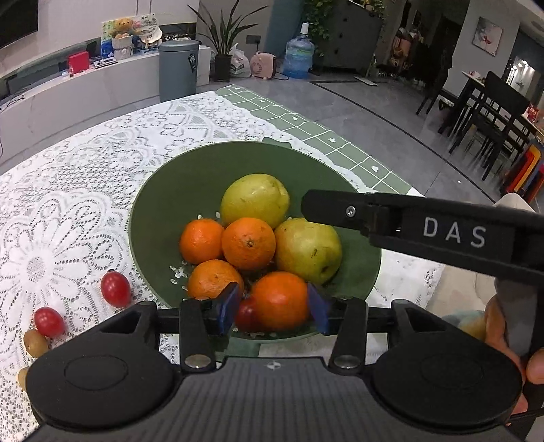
- Is the orange at (279, 301) in excess of 10 inches from the lens?
(A) Yes
(B) No
- B
- Need depth of the green bowl at (163, 211) from the camera.
(A) 4 inches
(B) 8 inches
- B
- From this vantage point, how far off is pixel (385, 64)?
(A) 137 inches
(B) 247 inches
- A
